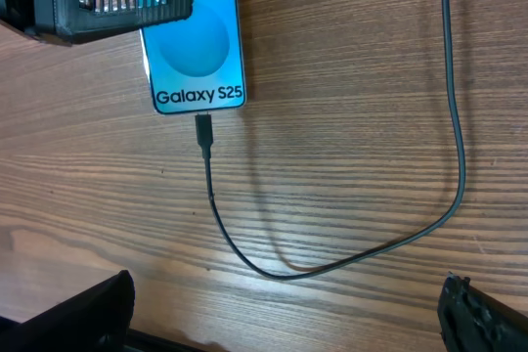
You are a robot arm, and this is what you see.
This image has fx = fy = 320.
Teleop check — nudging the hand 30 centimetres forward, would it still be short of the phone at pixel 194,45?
No.

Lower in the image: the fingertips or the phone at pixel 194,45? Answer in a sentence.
In the image, the fingertips appear lower than the phone at pixel 194,45.

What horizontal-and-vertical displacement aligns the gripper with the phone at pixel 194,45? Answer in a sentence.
Getting the TCP in line with the phone at pixel 194,45 takes 7.0 centimetres left and 6.1 centimetres up.

